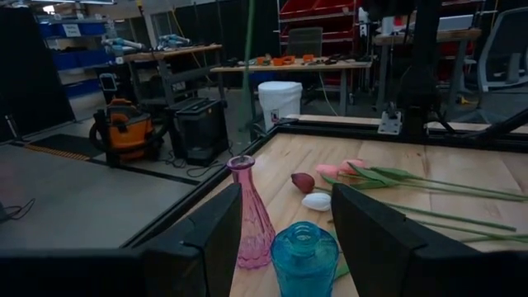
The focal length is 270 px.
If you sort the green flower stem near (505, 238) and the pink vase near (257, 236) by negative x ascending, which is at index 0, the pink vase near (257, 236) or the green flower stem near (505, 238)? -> The green flower stem
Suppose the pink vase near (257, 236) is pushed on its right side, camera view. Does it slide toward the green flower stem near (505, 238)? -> No
